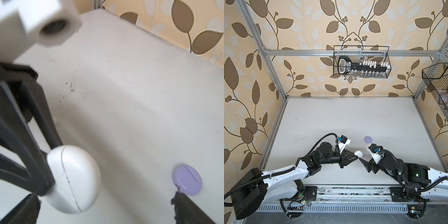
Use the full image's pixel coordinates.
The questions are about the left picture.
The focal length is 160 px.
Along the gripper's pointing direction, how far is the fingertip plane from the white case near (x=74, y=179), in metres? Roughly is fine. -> Roughly 0.02 metres.
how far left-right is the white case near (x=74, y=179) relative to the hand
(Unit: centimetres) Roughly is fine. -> Should be 2 centimetres left.
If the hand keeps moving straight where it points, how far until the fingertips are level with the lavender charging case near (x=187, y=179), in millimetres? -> 136 millimetres or so.
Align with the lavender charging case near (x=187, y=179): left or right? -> Right, I think.
